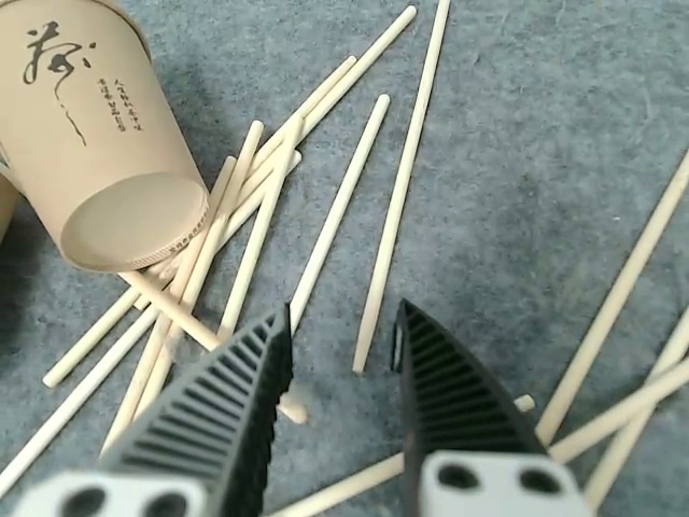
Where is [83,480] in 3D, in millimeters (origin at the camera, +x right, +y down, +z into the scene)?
(-38, 33, 72)

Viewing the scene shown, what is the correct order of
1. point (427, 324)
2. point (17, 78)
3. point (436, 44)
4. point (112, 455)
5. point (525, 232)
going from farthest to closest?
1. point (436, 44)
2. point (525, 232)
3. point (17, 78)
4. point (427, 324)
5. point (112, 455)

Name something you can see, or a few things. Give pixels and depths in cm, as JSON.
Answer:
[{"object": "fallen cup", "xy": [98, 141], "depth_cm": 15.4}]

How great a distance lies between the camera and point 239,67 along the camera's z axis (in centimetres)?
24.3

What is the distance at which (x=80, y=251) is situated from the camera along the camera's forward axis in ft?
0.540

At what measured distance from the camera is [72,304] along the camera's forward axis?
0.200 m

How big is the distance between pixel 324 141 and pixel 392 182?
3.8 centimetres

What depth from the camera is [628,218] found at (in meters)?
0.193

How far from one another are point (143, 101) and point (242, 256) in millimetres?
68

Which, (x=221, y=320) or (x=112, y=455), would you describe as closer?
(x=112, y=455)

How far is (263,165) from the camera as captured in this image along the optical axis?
212mm

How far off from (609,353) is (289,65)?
190 mm

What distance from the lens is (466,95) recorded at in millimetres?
224

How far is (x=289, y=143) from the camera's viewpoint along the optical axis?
0.212m

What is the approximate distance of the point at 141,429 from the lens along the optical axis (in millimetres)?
87

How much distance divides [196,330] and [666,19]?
257mm

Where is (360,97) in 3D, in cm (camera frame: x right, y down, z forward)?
(0.8, -7.6, 22.9)

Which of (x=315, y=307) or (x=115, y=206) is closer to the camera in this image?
(x=115, y=206)
